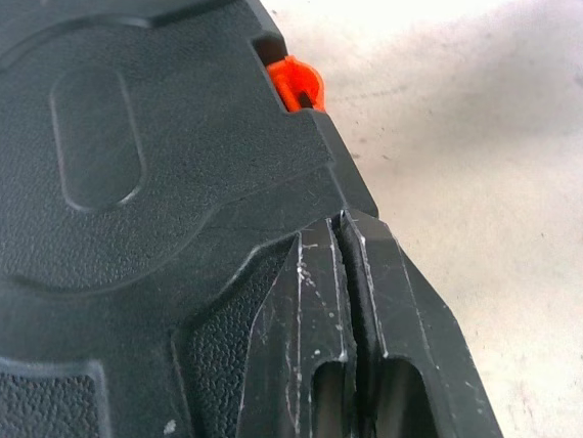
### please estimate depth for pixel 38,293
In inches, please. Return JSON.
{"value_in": 3.9}

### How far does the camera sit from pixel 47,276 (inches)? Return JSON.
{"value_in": 4.0}

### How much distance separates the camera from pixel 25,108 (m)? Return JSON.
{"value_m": 0.131}

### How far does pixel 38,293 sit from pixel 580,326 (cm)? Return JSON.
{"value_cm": 16.7}

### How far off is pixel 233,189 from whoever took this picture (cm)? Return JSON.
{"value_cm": 11.2}

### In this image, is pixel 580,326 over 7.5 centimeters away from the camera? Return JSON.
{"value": true}

